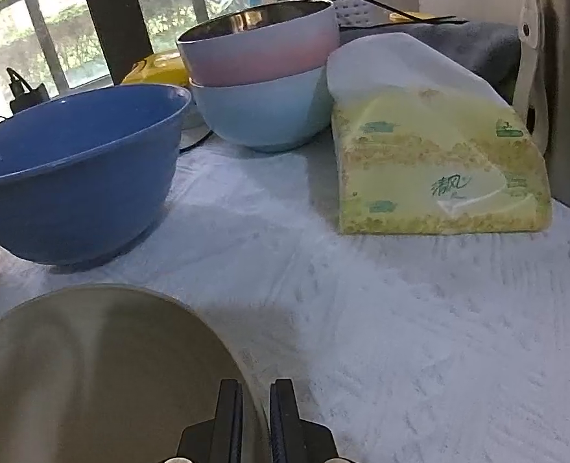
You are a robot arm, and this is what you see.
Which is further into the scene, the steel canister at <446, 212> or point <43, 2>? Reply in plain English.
I don't see a steel canister.
How far is point <93, 107> to point <558, 376>? In m, please. Roughly is fine. Reply in plain English.
About 0.33 m, straight-line.
Is the big dark blue bowl at <65, 186> nearer the camera than point <96, 436> is? Return a boolean.
false
How far is the white tablecloth at <454, 348> from where the picture was taken? In m, please. Roughly is fine. Reply in plain English.
Close to 0.15 m.
